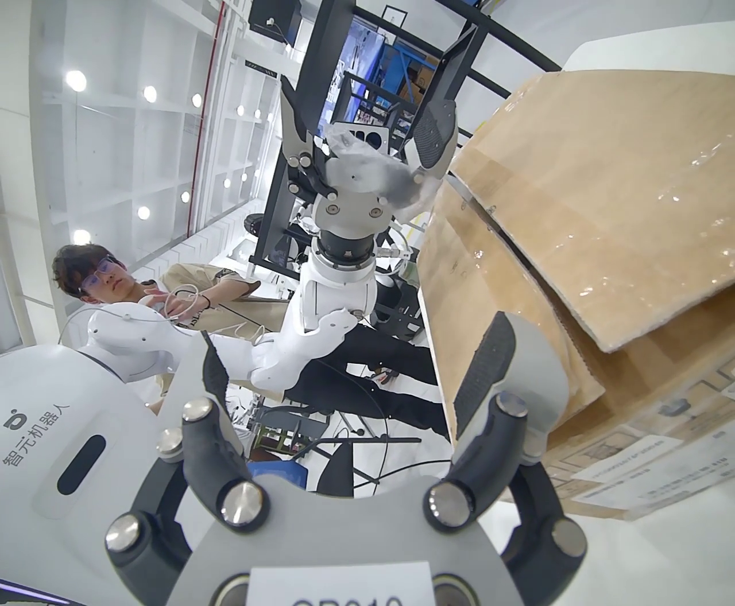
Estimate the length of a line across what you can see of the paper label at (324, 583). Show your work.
True size ≈ 3.1 cm
Edge pixels: (249, 583), (432, 583)
Apparent size = 432 − 249 = 183 px
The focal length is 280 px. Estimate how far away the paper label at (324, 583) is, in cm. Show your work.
Depth = focal length × true size ÷ apparent size = 280 × 3.1 ÷ 183 = 4.7 cm
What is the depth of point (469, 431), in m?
0.07
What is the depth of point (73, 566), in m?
0.25
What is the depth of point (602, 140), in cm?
14.7
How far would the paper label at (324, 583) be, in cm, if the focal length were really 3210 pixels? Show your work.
Depth = focal length × true size ÷ apparent size = 3210 × 3.1 ÷ 183 = 54.4 cm
